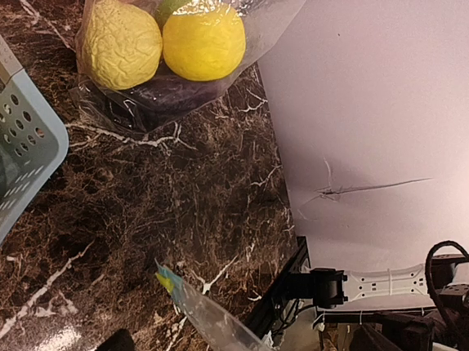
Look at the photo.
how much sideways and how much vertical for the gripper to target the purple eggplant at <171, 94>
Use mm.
65 millimeters left, 75 millimeters up
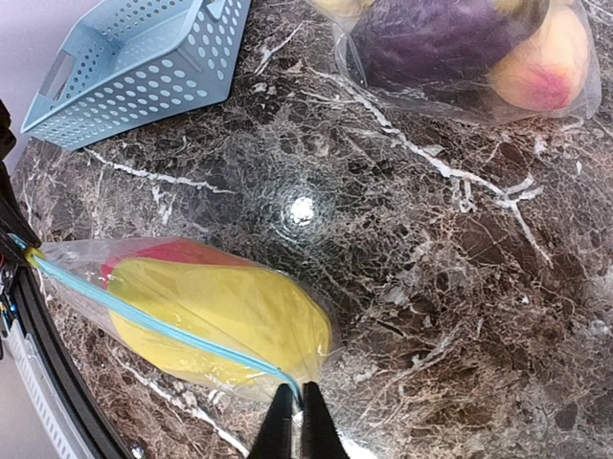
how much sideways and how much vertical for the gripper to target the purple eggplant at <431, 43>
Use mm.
60 millimeters right, 110 millimeters up
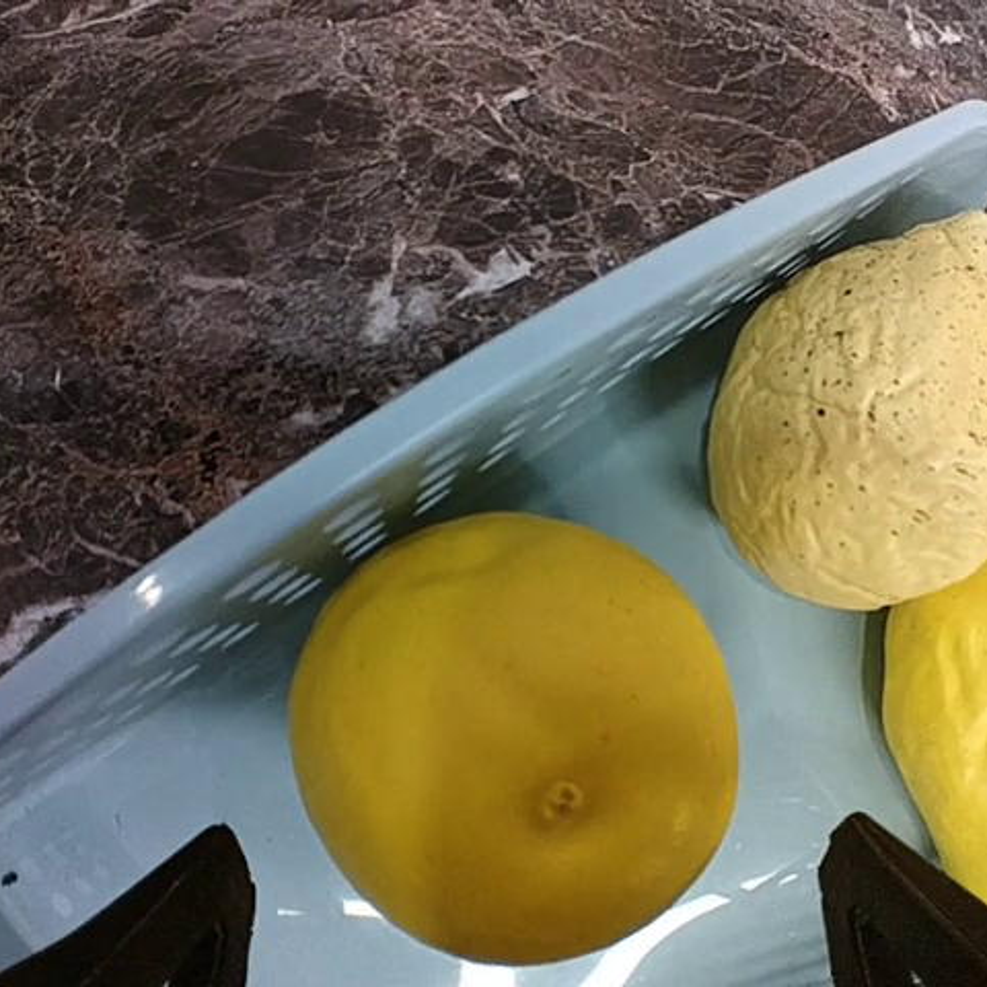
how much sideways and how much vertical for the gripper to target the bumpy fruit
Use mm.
57 millimeters right, 57 millimeters up
